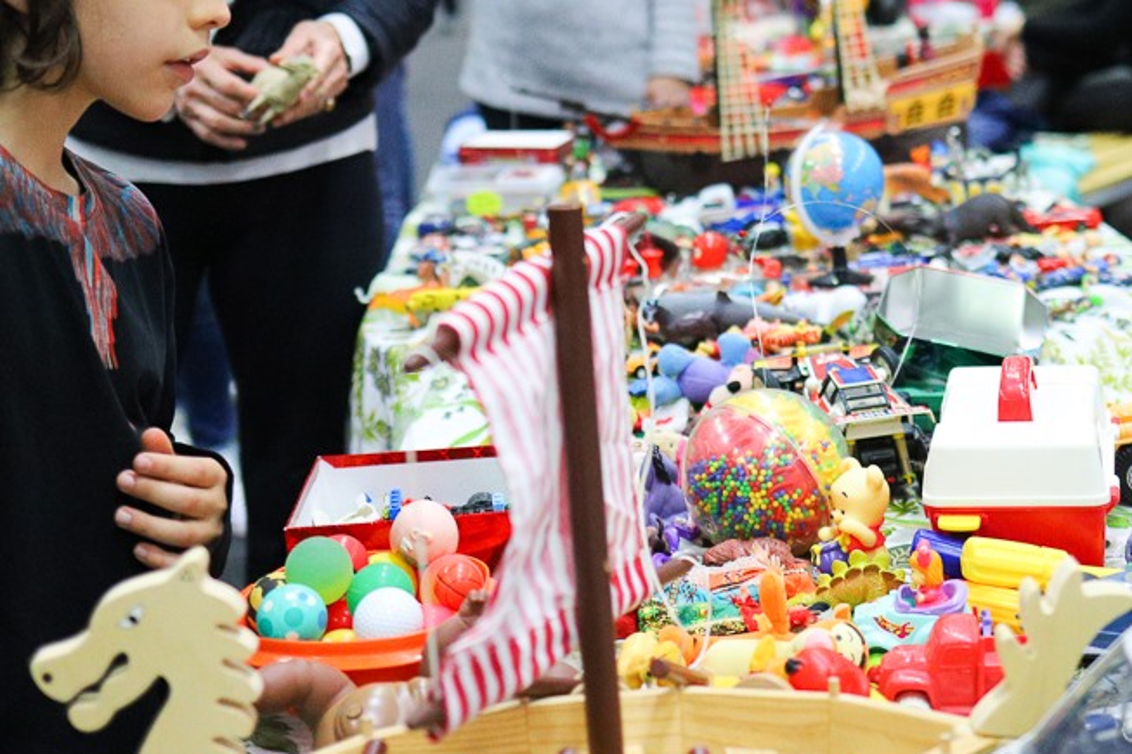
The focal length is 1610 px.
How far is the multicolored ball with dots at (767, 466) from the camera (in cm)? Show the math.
Endpoints: (680, 461), (854, 461)
Actual size ≈ 16.4 cm
Size in pixels = 854 − 680 = 174 px
Distance = focal length × actual size / size in pixels = 1610 × 16.4 / 174 = 151.7 cm
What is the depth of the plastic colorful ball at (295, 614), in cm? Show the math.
Endpoints: (255, 612), (327, 612)
Actual size ≈ 5.9 cm
Size in pixels = 327 − 255 = 72 px
Distance = focal length × actual size / size in pixels = 1610 × 5.9 / 72 = 131.9 cm
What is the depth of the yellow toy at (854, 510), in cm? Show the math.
Endpoints: (854, 460), (855, 548)
Actual size ≈ 8.3 cm
Size in pixels = √((855 − 854)² + (548 − 460)²) = 88 px
Distance = focal length × actual size / size in pixels = 1610 × 8.3 / 88 = 151.9 cm
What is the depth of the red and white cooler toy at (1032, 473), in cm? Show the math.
Endpoints: (1023, 356), (1023, 542)
Actual size ≈ 16.8 cm
Size in pixels = 542 − 356 = 186 px
Distance = focal length × actual size / size in pixels = 1610 × 16.8 / 186 = 145.4 cm
